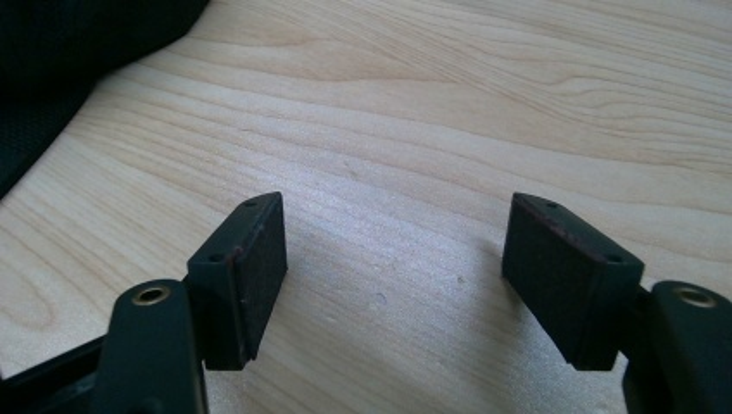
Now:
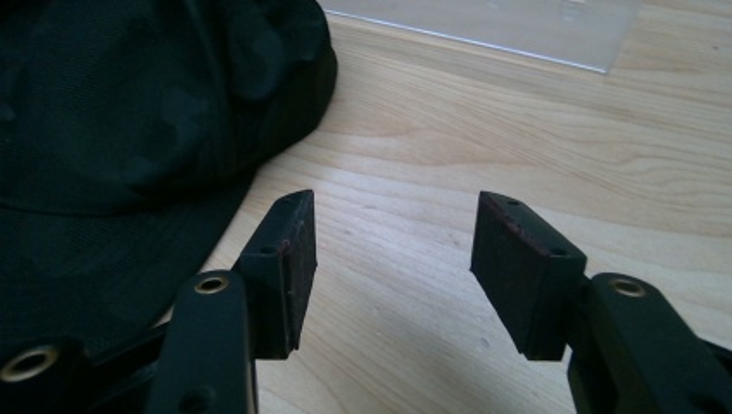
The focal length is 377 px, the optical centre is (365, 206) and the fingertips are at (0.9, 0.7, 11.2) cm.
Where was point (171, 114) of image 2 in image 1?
out of view
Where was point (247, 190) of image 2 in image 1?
[78, 109]
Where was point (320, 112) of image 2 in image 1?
[192, 16]
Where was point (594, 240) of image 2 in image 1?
[523, 169]
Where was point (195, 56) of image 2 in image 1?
out of view
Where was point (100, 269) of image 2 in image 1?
out of view
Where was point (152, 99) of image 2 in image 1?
out of view
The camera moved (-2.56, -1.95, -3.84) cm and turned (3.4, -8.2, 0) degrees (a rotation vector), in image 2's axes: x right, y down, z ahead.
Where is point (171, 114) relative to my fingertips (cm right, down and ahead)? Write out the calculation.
Match in image 1: out of view, so can't triangulate
Estimated depth: about 16.0 cm
Right of the camera = (x - centre x) * depth / focal length = (171 - 365) * 16.0 / 377 = -8.2 cm
Down from the camera = (y - centre y) * depth / focal length = (114 - 206) * 16.0 / 377 = -3.9 cm
From the fingertips = (right, down, depth) - fingertips = (-8.2, -3.9, 16.0) - (0.9, 0.7, 11.2) = (-9.1, -4.6, 4.8) cm
Between the fingers? no
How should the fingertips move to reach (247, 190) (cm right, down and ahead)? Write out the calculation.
Match in image 1: (78, 109)
Lens distortion: small
Corrected for the turn = (78, 109) rotated by (-3.4, 8.2, 0) degrees = (158, 140)
Shift in x = 158 - 247 = -89 px
Pixels from centre = 158 - 365 = -207 px
Depth = (focal length * move right - pixels from centre * move ahead) / shift = (377 * (-2.56) - (-207) * (-3.84)) / (-89) = (-965.12 - 794.88) / (-89) = -1760 / (-89) = 19.8 cm
Right of the camera = (x - centre x) * depth / focal length = (247 - 365) * 19.8 / 377 = -6.2 cm
Down from the camera = (y - centre y) * depth / focal length = (190 - 206) * 19.8 / 377 = -0.8 cm
From the fingertips = (right, down, depth) - fingertips = (-6.2, -0.8, 19.8) - (0.9, 0.7, 11.2) = (-7.1, -1.5, 8.6) cm
Between the fingers? no
